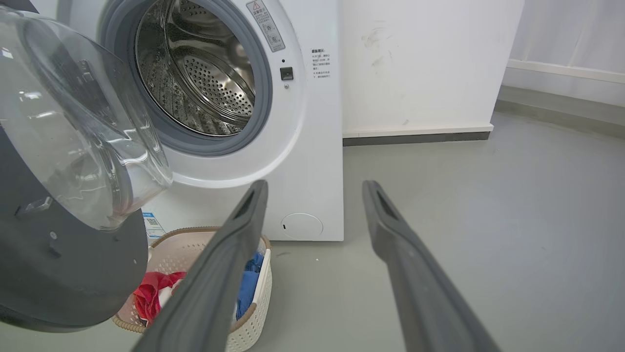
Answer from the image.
The distance between the camera and the point at (534, 123) comes out to 115.6 centimetres.
As the crow flies, the point at (183, 152) to the point at (534, 123) is 154.2 centimetres.
The 3D distance between the point at (459, 146) and the point at (521, 145) comes to 25.9 centimetres.
